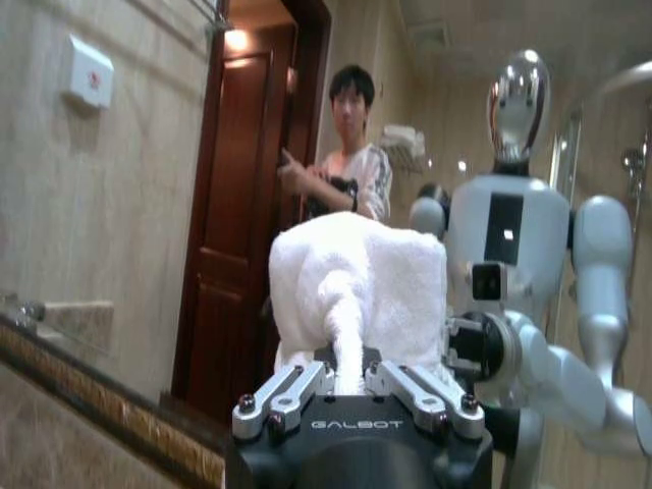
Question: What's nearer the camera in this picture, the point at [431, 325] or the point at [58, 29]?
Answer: the point at [431, 325]

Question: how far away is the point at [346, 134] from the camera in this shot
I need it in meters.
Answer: 1.343 m

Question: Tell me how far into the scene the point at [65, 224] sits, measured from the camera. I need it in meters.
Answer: 0.820 m

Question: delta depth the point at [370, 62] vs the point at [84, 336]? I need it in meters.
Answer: 0.776 m

